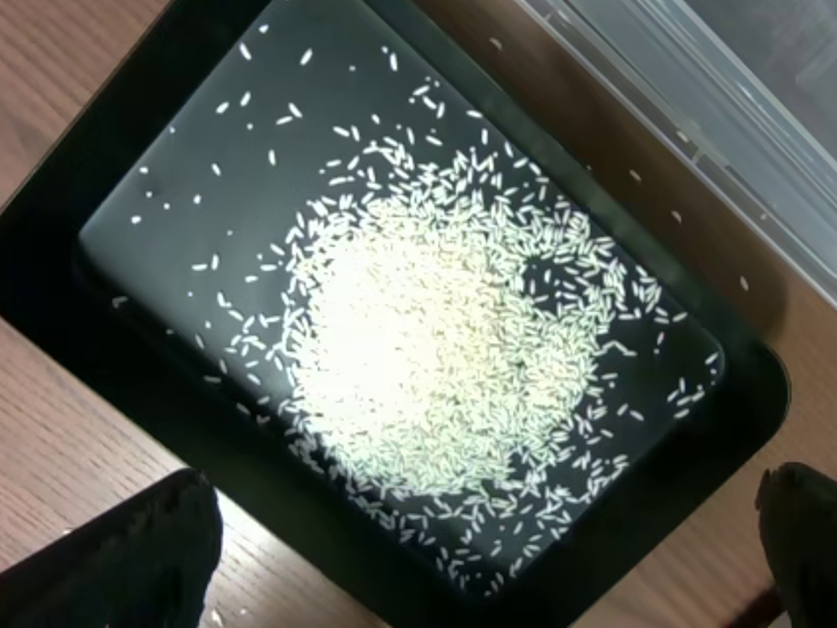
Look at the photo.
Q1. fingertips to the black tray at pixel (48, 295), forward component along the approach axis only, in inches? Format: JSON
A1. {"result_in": 6.2}

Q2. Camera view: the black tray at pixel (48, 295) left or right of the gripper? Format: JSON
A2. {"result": "left"}

